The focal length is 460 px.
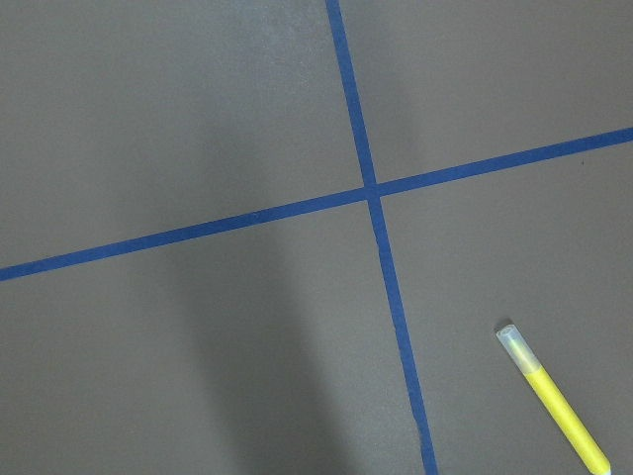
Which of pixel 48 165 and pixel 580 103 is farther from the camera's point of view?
pixel 48 165

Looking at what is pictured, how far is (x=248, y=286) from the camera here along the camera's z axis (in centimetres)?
36.6

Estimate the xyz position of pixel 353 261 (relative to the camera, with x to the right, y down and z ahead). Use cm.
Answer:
(2.9, 2.0, 36.0)

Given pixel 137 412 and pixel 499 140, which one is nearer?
pixel 499 140

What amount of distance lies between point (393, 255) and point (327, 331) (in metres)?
0.079

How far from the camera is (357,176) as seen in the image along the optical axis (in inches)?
14.05

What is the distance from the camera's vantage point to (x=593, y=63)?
1.126ft

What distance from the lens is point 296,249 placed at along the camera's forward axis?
362 millimetres

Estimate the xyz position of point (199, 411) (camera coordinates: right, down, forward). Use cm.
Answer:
(-9.6, 14.3, 37.2)

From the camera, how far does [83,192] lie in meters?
0.370

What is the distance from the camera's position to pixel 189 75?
361 mm

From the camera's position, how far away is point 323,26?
0.353 m

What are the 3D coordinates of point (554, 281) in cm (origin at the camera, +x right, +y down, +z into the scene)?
(18.4, 3.5, 35.2)

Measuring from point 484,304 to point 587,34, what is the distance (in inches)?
8.61

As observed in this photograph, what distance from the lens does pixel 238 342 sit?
368mm

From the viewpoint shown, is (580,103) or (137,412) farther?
(137,412)

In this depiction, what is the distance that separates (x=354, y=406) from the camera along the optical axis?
36.5 cm

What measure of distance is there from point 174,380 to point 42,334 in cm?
11.7

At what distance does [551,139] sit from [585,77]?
0.170 ft

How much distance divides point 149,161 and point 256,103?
0.320ft
